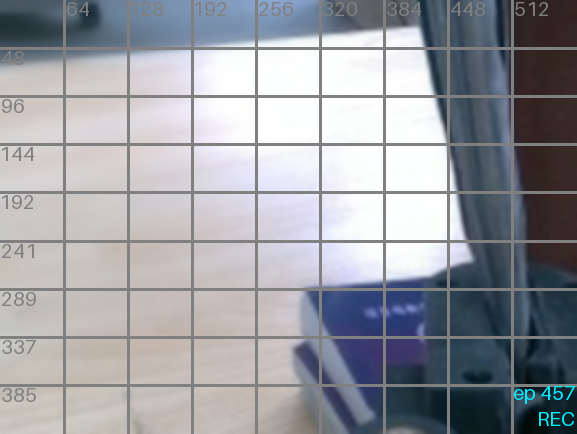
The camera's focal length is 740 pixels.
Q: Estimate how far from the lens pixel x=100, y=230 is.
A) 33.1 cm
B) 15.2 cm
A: A
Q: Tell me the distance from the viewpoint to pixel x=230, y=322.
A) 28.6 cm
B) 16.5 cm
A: A
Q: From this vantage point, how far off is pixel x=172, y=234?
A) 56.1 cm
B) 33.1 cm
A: B
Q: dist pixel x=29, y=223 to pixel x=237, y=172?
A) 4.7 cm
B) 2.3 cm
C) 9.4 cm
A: C
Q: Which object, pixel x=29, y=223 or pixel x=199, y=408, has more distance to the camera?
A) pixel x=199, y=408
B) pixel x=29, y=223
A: B
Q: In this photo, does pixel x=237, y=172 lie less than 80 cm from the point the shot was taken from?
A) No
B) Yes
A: B
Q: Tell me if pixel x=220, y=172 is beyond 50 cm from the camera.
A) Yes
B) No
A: B
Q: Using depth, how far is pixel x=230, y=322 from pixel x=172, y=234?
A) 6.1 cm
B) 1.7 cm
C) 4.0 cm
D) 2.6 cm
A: A
